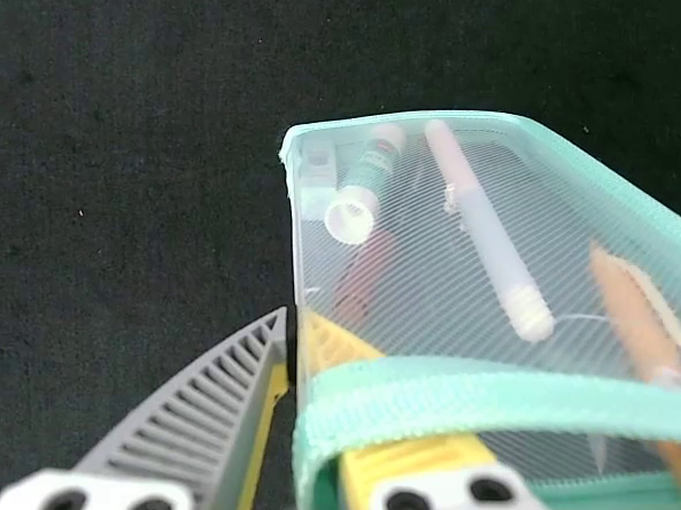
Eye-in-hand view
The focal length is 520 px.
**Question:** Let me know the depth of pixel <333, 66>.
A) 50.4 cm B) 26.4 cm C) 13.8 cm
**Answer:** B

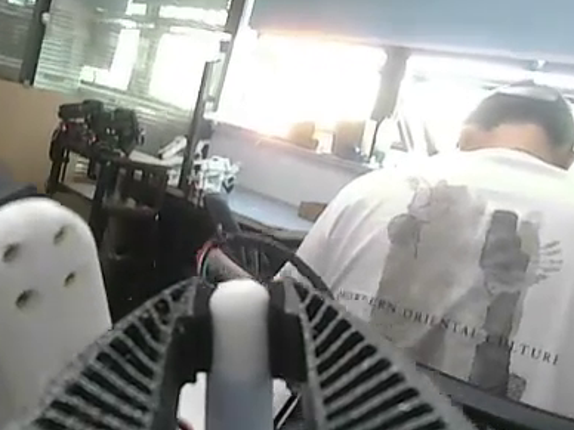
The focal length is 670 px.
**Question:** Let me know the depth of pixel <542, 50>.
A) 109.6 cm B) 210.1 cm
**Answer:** B

